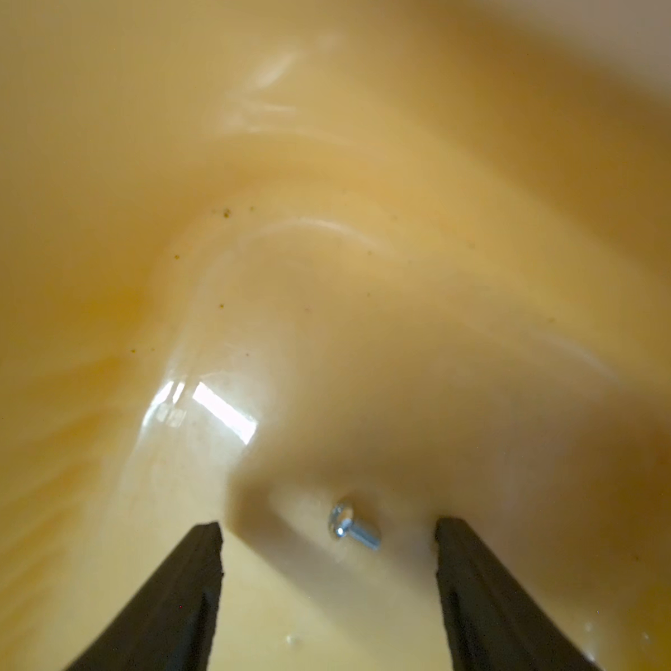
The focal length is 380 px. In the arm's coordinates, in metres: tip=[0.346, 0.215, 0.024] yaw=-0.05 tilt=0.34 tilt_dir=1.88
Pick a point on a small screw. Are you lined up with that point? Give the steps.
Small screw: at (344, 525)
Spot straight below the gripper: (331, 520)
Error right in the image ≈ 0.003 m
Error up in the image ≈ -0.001 m
Image right, in the arm's axes = (cos(yaw), sin(yaw)) = (cos(-0.05), sin(-0.05)) = (0.999, -0.050)
Image up, in the arm's axes = (-sin(yaw), cos(yaw)) = (0.050, 0.999)
Move = error right · image right + error up · image up = 0.003 · (0.999, -0.050) + (-0.001) · (0.050, 0.999) = (0.003, -0.001) m
Goal = tip + move = (0.346, 0.215) + (0.003, -0.001) = (0.349, 0.214) m
Length of the move = √(0.003² + (-0.001)²) = 0.003 m
Lined up (within 0.02 m)? 0.003 < 0.02, so yes
